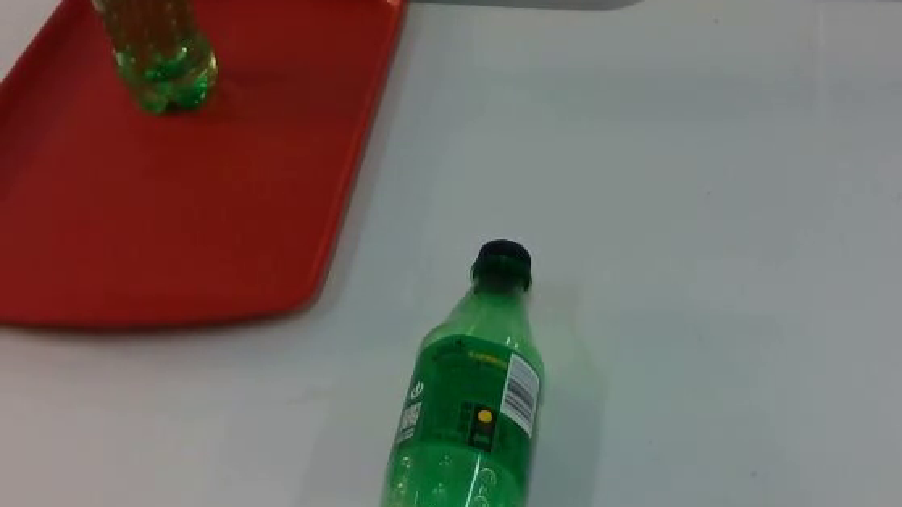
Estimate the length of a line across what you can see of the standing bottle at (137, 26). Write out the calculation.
Actual span ~ 5.3 cm
Edges: (108, 36), (191, 9)
Span in the image = sqrt((191 - 108)**2 + (36 - 9)**2) = 87 px
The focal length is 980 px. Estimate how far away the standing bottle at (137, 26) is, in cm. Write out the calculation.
Distance from the camera = focal length * actual span / span in the image = 980 * 5.3 / 87 = 59.7 cm
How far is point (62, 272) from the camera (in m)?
0.563
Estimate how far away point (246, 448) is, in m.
0.482
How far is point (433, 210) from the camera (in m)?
0.589
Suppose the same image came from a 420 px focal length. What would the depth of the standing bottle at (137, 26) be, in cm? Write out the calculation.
Distance from the camera = focal length * actual span / span in the image = 420 * 5.3 / 87 = 25.6 cm
